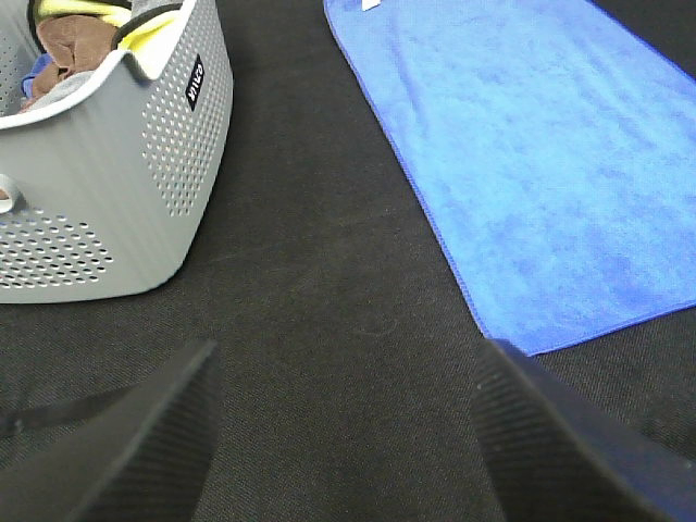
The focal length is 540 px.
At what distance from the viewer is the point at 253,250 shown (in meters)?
0.473

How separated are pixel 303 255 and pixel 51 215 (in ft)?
0.635

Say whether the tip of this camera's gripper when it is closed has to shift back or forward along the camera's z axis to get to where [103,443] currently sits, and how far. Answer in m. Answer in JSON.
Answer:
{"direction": "back", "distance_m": 0.044}

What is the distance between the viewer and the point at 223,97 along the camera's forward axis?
543 millimetres

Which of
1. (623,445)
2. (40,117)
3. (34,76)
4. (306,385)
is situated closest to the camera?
(623,445)

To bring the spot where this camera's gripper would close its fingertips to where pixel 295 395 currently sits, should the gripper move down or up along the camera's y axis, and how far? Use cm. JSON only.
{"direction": "down", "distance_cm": 8.1}

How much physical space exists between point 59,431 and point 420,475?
25.1cm

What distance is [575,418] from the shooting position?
8.5cm

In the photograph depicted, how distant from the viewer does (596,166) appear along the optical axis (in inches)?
20.05

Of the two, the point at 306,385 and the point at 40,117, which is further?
the point at 306,385

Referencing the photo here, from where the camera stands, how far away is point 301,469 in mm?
350

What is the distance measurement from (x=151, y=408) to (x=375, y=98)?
21.61 inches

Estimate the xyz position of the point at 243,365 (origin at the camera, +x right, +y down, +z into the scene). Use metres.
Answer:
(-0.077, 0.096, 0.401)

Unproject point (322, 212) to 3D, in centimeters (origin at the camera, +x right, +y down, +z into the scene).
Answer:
(-2.2, -2.3, 49.7)

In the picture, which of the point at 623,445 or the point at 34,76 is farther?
the point at 34,76

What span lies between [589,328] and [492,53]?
1.202 feet

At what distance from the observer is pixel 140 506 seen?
0.256ft

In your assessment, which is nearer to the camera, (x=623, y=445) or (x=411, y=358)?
(x=623, y=445)

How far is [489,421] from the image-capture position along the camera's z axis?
0.111 metres

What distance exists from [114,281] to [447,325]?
0.259 meters

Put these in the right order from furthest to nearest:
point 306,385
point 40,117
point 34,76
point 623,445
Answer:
point 34,76, point 306,385, point 40,117, point 623,445

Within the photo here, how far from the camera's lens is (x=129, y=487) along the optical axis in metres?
0.074

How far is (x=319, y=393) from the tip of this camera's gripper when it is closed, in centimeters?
27.5

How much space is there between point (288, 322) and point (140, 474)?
0.347 m

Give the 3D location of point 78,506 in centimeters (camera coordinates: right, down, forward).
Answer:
(-3.0, 3.0, 6.1)

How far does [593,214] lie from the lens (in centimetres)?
47.3

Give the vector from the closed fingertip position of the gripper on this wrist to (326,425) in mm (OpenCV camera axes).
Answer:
(-13, 97, 247)
